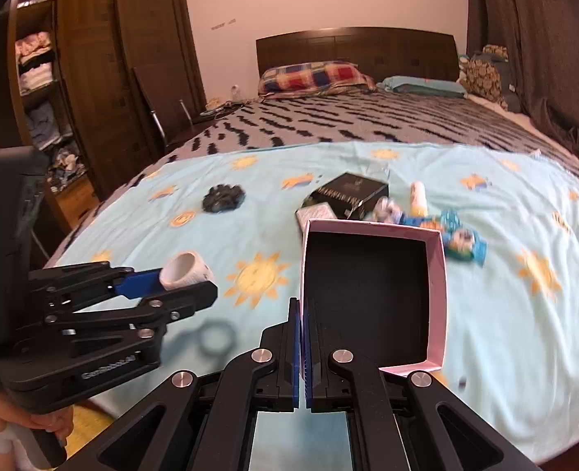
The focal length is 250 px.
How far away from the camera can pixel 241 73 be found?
1.662 metres

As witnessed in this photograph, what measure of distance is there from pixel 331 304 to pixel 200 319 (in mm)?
136

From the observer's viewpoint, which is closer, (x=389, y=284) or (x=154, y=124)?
(x=389, y=284)

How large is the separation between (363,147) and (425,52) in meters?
1.577

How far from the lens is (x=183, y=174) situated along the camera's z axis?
1.766ft

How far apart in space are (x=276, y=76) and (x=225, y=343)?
5.012 feet

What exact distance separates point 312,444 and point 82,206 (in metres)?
1.455

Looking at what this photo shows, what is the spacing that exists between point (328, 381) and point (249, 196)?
341 mm

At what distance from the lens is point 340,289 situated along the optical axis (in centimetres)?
12.7

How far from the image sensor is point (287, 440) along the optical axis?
0.120m

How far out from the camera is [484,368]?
0.374 feet

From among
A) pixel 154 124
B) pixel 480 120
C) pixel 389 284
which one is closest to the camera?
pixel 389 284

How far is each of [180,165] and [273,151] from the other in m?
0.251

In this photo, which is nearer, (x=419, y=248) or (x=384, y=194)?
(x=419, y=248)

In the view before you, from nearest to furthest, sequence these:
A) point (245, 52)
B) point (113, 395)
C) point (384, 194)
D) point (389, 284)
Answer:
point (389, 284) < point (113, 395) < point (384, 194) < point (245, 52)

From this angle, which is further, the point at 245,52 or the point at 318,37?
the point at 245,52

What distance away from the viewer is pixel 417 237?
13.3cm

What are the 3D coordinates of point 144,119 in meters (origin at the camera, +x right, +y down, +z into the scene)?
(-0.899, -0.725, 1.270)

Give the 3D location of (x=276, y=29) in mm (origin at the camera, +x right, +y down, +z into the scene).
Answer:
(-111, -1526, 1412)

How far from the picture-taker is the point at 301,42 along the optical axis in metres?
1.428

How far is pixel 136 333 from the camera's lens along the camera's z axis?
9.2cm

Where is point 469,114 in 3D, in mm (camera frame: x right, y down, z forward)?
(761, -525, 788)

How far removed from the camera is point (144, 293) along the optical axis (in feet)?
0.507
